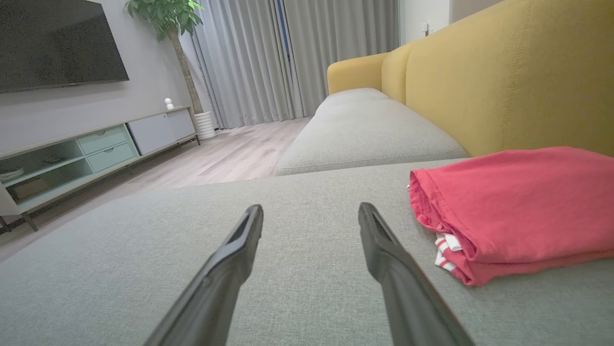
[INFO] camera depth of the surface at x=526, y=241: 0.20 meters
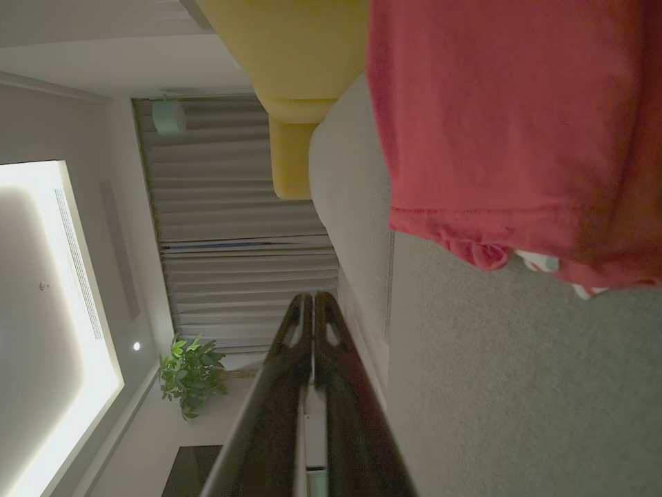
[INFO] camera depth of the potted plant at pixel x=191, y=377: 3.21 meters
